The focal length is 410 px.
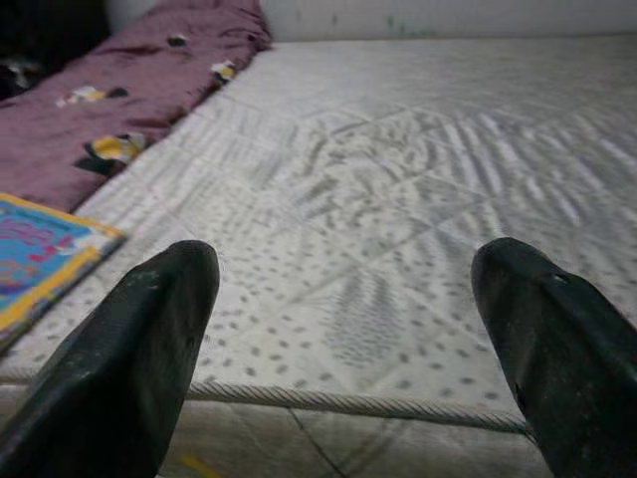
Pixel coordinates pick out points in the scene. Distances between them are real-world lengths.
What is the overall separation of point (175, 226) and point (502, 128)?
0.518 m

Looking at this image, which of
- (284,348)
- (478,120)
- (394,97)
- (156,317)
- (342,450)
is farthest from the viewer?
(394,97)

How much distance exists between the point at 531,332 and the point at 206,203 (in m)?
0.459

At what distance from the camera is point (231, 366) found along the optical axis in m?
0.296

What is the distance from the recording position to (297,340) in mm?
311

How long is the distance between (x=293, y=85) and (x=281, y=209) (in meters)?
0.527

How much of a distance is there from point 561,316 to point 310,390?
23.3cm

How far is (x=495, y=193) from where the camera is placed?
0.478m

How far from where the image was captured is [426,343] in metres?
0.303

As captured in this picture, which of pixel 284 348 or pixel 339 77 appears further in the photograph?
pixel 339 77

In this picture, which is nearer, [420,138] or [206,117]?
[420,138]

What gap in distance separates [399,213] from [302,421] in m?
0.258

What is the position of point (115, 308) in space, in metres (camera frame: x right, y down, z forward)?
(-0.033, 0.011, 0.065)

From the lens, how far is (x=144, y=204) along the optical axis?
19.75 inches

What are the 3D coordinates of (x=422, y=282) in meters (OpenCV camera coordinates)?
(0.089, 0.036, 0.356)

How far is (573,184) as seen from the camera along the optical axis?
0.488 metres

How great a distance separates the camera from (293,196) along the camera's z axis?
1.624 ft

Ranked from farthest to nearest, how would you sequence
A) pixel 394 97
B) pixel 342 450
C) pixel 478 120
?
pixel 394 97
pixel 478 120
pixel 342 450

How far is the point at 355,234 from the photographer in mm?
421

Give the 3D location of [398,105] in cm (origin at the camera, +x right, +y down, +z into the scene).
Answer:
(14.6, -25.6, 75.9)

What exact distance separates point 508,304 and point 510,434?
8.28 inches

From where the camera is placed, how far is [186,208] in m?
0.487

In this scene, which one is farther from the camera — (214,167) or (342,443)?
(214,167)
